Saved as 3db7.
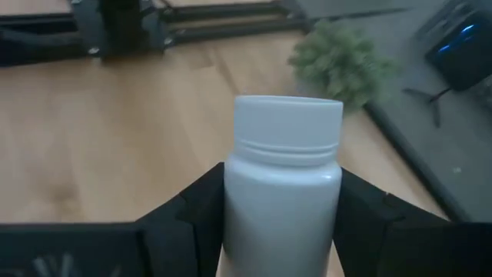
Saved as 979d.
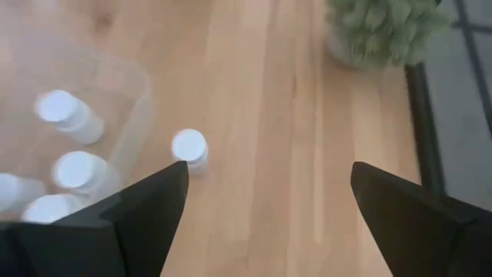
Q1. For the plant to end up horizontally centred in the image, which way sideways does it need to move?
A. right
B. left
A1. B

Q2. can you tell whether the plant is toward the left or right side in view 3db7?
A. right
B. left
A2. A

